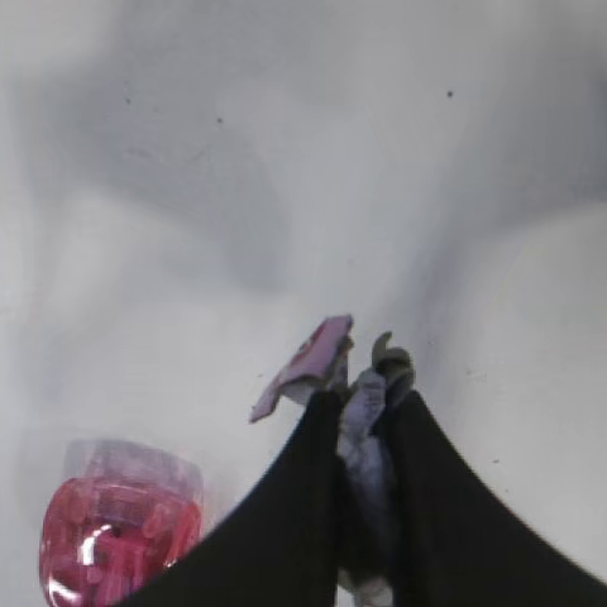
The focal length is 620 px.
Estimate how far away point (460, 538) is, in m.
0.072
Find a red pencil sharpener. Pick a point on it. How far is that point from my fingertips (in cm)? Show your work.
Where the fingertips would meet: at (361, 409), depth ≈ 12.1 cm
Red pencil sharpener: at (122, 521), depth ≈ 15.6 cm
Ahead = object depth - fingertip depth = 15.6 - 12.1 = 3.5 cm
Right of the fingertips ≈ -6.0 cm
Down from the fingertips ≈ 3.5 cm
Straight-line distance = √(ahead² + right² + down²) = √(3.5² + (-6.0)² + 3.5²) = 7.8 cm
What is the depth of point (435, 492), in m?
0.082
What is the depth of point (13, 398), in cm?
16.6
